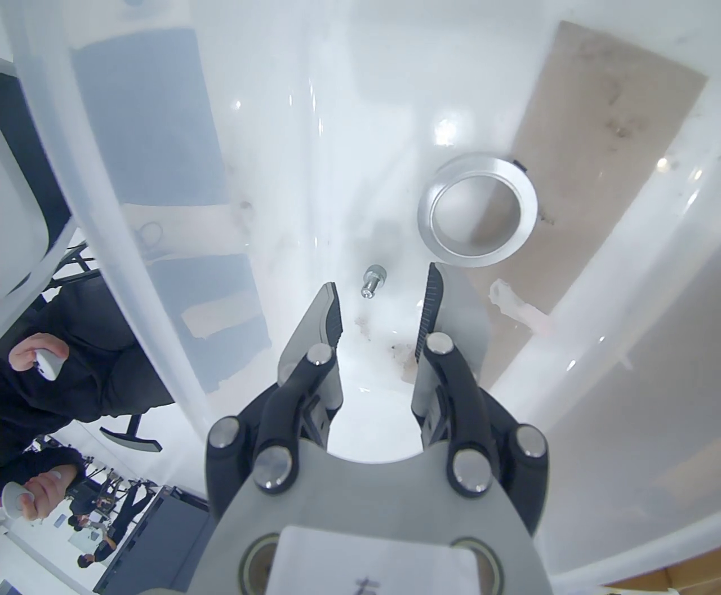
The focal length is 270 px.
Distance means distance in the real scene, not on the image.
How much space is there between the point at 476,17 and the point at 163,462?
4.430 meters

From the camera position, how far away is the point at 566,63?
0.094 m

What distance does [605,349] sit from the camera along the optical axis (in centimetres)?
15.7

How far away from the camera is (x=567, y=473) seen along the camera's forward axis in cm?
16.6

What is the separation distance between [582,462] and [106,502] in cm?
587.4

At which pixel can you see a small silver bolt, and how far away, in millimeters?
(370, 280), 153 millimeters

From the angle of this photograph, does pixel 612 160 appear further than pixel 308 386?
Yes

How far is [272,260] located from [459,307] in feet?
0.399

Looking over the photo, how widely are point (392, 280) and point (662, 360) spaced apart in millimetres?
150

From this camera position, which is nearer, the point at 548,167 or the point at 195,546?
the point at 548,167

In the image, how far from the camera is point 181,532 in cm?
287.1

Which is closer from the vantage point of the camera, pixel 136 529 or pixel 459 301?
pixel 459 301

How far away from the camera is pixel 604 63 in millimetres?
92

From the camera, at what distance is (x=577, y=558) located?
12.6 cm

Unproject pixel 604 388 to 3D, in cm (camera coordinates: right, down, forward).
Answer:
(14.9, 6.7, 16.6)

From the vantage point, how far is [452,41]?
0.323 ft

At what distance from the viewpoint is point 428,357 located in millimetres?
85

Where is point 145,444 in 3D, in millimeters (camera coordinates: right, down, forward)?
(-741, 532, 822)
